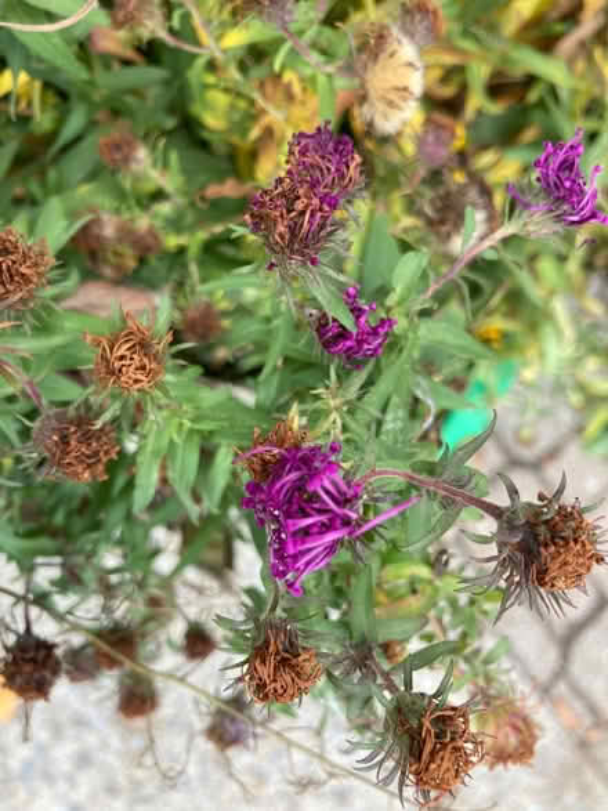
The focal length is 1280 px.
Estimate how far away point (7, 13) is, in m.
0.336
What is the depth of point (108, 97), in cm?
42.9
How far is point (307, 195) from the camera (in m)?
0.267
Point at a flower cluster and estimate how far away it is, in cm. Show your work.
Pixel: (307, 509)
Edges: (300, 594), (310, 445)
Span in the image = √((310 − 300)² + (594 − 445)²) = 149 px
Physical span ≈ 2.9 cm
Depth = focal length × physical span / span in the image = 1280 × 2.9 / 149 = 24.9 cm
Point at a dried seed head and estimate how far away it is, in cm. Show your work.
Pixel: (426, 746)
Edges: (364, 767), (469, 727)
Span in the image = √((469 − 364)² + (767 − 727)²) = 112 px
Physical span ≈ 2.4 cm
Depth = focal length × physical span / span in the image = 1280 × 2.4 / 112 = 27.4 cm
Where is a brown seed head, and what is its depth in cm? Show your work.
Pixel: (564, 549)
Edges: (560, 590), (571, 504)
Span in the image = √((571 − 560)² + (590 − 504)²) = 87 px
Physical span ≈ 1.7 cm
Depth = focal length × physical span / span in the image = 1280 × 1.7 / 87 = 25.0 cm
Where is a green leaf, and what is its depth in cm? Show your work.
Pixel: (149, 463)
Edges: (137, 511), (159, 424)
Span in the image = √((159 − 137)² + (511 − 424)²) = 90 px
Physical span ≈ 2.3 cm
Depth = focal length × physical span / span in the image = 1280 × 2.3 / 90 = 32.7 cm
